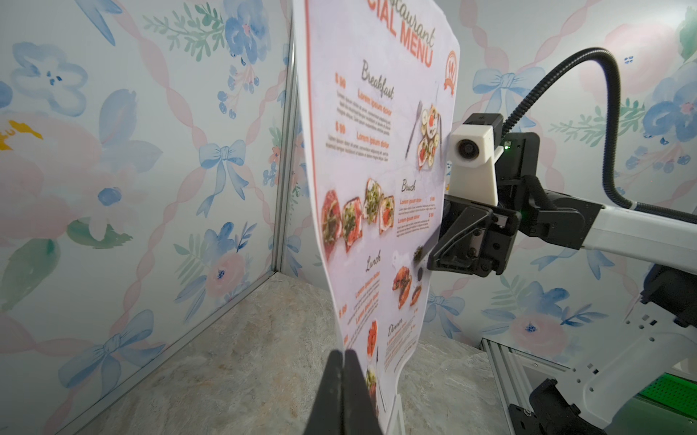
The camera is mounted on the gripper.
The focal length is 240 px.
Prompt: I need the distance between the fingertips and the menu near 376,50. Use inches.
Response: 4.8 inches

